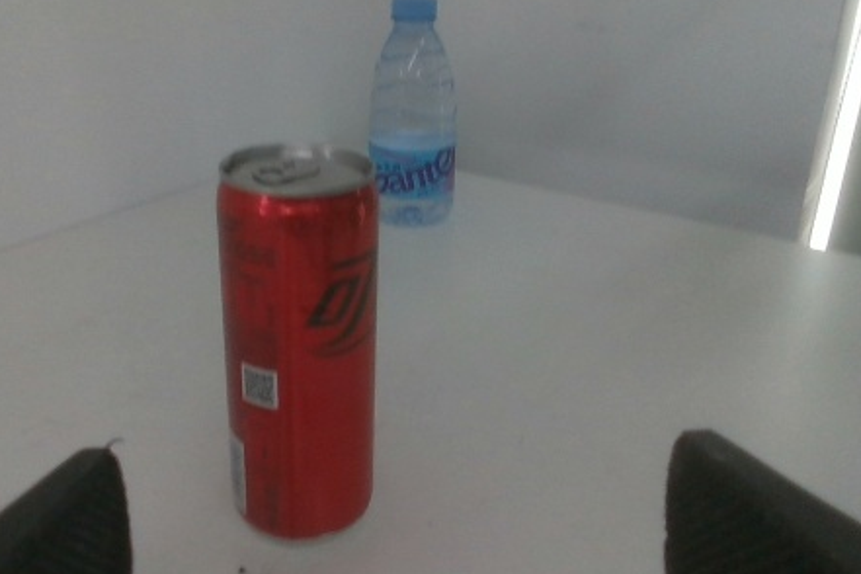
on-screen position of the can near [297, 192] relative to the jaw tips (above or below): Above
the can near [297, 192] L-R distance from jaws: Left by 2.5 centimeters
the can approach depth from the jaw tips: 16.6 centimeters
